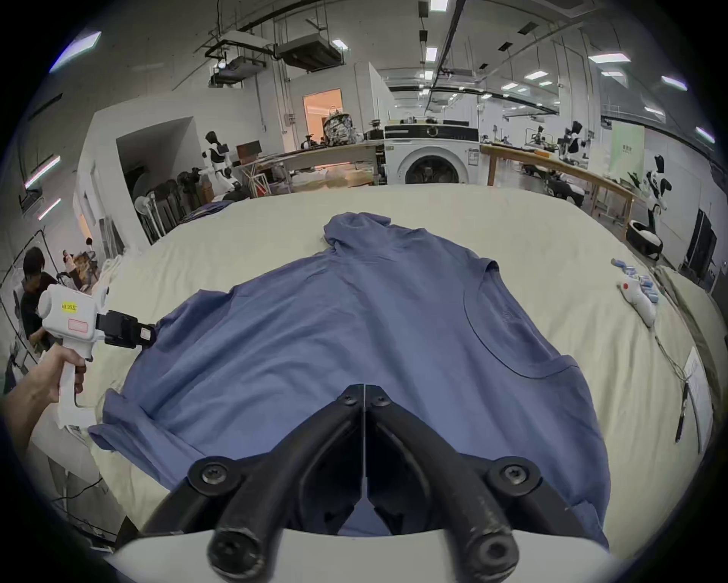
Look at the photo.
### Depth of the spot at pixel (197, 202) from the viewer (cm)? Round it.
Close to 342 cm.

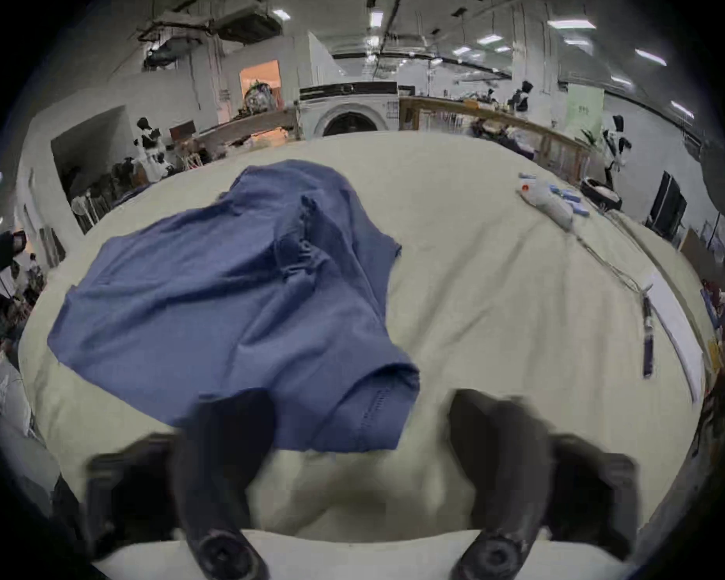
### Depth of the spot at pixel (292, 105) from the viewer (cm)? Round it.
Close to 103 cm.

